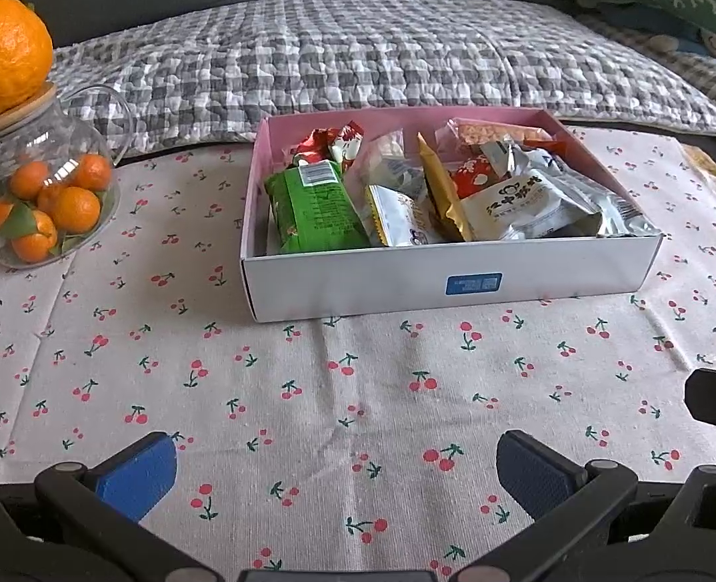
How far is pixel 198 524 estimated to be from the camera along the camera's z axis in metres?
0.19

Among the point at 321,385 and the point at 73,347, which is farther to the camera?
the point at 73,347

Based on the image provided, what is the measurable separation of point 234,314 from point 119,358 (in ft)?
0.24

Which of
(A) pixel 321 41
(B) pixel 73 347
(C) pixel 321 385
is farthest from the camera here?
(A) pixel 321 41

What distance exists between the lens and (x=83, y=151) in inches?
13.85

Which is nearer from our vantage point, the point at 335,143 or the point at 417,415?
the point at 417,415

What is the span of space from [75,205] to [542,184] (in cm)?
33.7

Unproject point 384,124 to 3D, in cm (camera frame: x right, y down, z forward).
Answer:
(2.3, -13.8, 39.7)

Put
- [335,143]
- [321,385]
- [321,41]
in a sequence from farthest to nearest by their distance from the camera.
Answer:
1. [321,41]
2. [335,143]
3. [321,385]

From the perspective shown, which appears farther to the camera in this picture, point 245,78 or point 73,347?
point 245,78

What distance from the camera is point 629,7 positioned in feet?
2.26

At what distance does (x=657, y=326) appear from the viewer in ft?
0.87

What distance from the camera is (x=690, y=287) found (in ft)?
0.95

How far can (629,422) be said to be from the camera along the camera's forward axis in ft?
0.71

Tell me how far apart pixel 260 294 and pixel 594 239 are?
18.7 cm

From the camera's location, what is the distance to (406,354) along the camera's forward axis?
0.26 meters

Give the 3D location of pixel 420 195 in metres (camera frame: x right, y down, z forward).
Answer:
(0.038, -0.057, 0.294)

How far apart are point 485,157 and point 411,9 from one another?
463mm

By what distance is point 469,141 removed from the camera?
36.5 cm

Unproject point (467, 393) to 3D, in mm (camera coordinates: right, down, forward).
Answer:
(54, 50, 236)

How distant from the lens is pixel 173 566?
0.06m

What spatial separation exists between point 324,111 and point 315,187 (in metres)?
0.12

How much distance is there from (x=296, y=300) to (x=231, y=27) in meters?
0.51
